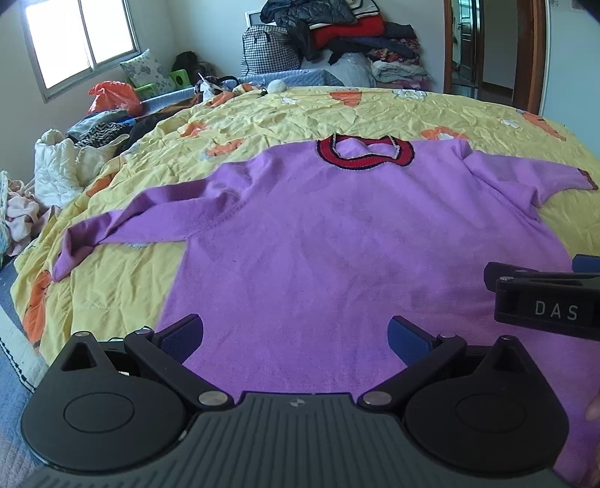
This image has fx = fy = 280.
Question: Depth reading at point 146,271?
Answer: 31.3 cm

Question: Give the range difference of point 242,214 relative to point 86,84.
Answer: -108.9 cm

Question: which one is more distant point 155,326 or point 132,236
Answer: point 132,236

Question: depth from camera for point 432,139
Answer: 45.0 cm

